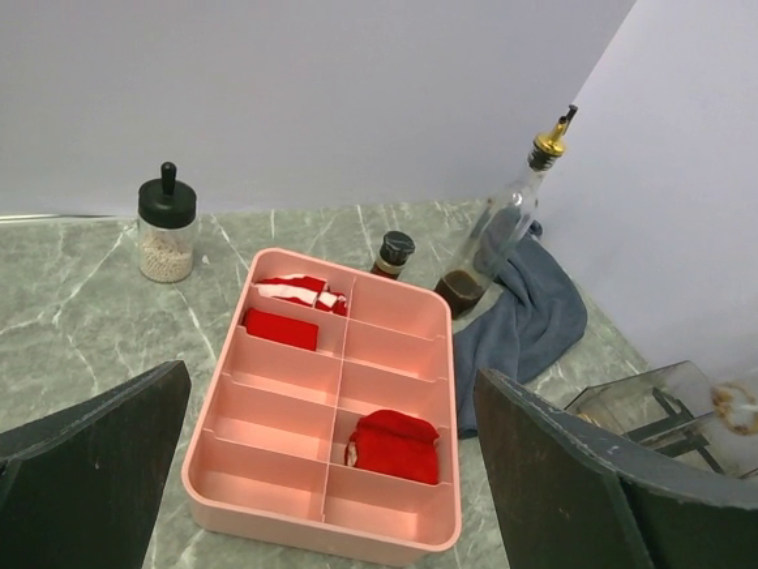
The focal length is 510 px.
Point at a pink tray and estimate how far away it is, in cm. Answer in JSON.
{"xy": [266, 476], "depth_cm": 48.0}
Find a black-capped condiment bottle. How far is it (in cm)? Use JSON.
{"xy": [397, 248], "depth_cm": 62.3}
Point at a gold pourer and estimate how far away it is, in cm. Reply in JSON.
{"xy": [548, 146], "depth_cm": 55.1}
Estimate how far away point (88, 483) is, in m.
0.10
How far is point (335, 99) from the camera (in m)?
0.68
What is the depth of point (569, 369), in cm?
72.4
